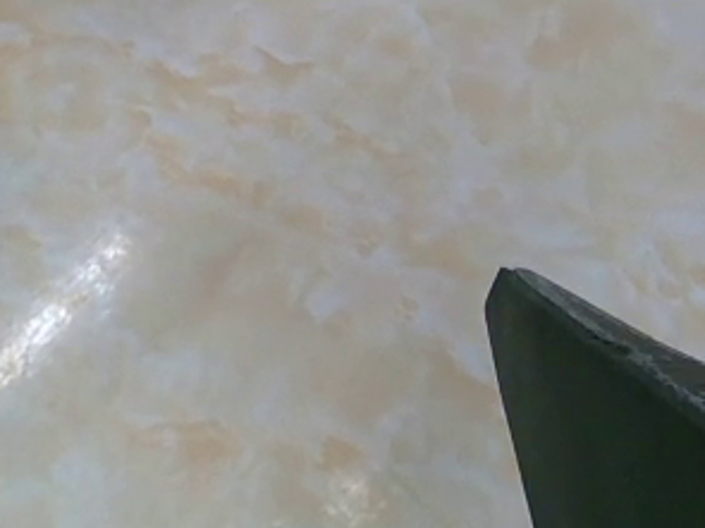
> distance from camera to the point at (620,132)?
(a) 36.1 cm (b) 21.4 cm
(a)
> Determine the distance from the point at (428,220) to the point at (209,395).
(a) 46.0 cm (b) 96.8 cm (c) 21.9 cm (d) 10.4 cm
(d)
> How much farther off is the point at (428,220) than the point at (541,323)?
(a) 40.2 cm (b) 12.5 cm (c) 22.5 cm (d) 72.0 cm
(c)
